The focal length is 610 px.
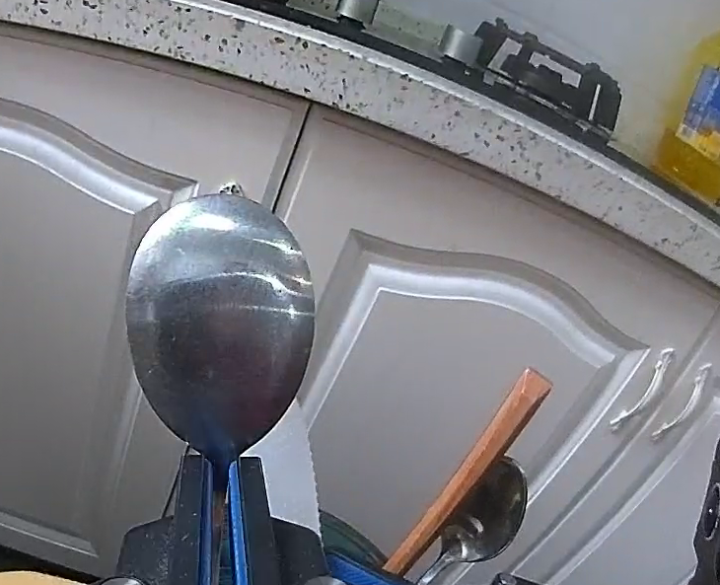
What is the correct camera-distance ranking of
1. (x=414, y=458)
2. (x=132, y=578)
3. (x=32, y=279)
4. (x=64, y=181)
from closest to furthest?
(x=132, y=578) < (x=64, y=181) < (x=32, y=279) < (x=414, y=458)

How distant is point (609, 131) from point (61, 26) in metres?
0.68

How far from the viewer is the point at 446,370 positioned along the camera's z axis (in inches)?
21.46

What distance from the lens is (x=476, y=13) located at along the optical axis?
91.0 cm

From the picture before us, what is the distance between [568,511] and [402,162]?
1.563 ft

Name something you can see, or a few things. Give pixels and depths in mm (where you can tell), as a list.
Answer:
- steel spoon [220,329]: 110 mm
- yellow oil bottle [716,109]

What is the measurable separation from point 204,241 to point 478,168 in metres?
0.37

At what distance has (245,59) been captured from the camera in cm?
37.4

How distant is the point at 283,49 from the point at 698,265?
15.40 inches

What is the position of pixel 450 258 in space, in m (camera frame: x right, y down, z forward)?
(0.074, -0.027, 0.490)

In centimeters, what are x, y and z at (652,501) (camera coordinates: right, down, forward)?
(39.0, 25.2, 68.7)

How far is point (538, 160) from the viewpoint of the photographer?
1.402 feet

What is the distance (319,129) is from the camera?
0.43m

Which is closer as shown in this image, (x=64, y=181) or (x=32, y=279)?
(x=64, y=181)

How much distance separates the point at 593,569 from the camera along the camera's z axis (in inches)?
29.76

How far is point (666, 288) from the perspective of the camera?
520 millimetres

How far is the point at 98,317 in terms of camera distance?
48.7 cm

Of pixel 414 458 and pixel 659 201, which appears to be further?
pixel 414 458
